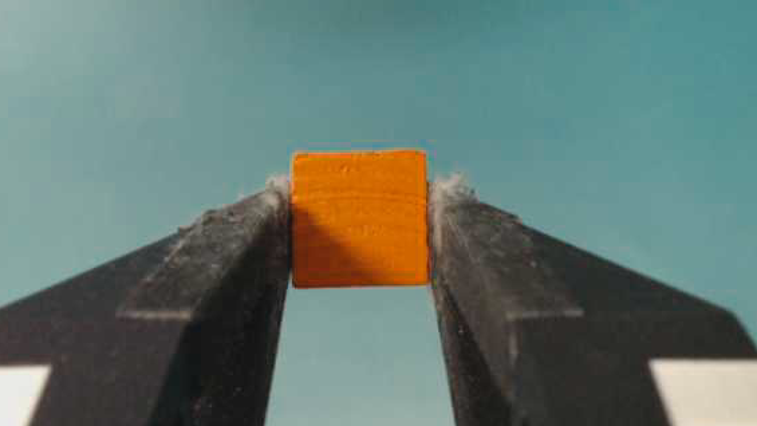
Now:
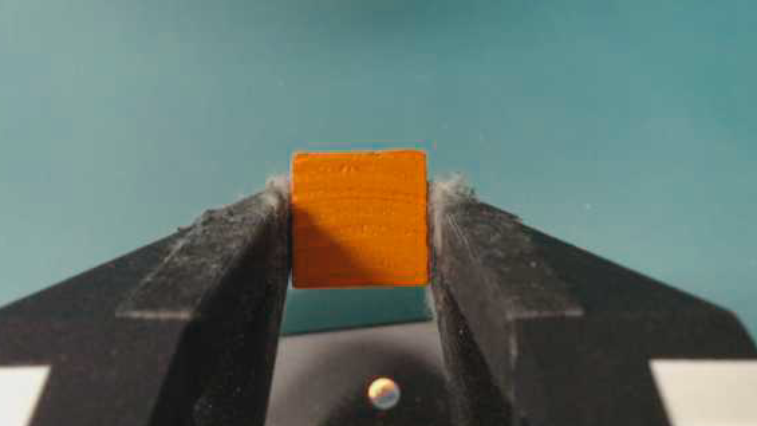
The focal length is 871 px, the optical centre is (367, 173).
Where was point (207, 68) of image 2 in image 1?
hidden
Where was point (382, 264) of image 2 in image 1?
moved
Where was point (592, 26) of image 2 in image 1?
[602, 219]
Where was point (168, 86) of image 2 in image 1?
hidden
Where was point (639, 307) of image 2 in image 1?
on the gripper
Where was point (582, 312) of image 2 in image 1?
on the gripper
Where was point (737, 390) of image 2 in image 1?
on the gripper
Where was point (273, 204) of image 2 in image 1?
on the gripper
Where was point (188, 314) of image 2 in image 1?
on the gripper
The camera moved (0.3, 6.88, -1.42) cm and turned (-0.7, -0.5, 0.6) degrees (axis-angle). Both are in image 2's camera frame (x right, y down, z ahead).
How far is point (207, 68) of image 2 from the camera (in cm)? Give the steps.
Same point in image 1: hidden, so can't triangulate
Estimated depth: about 33.4 cm
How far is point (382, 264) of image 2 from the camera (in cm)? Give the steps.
Same point in image 1: it moved, so can't triangulate
Estimated depth: about 13.9 cm
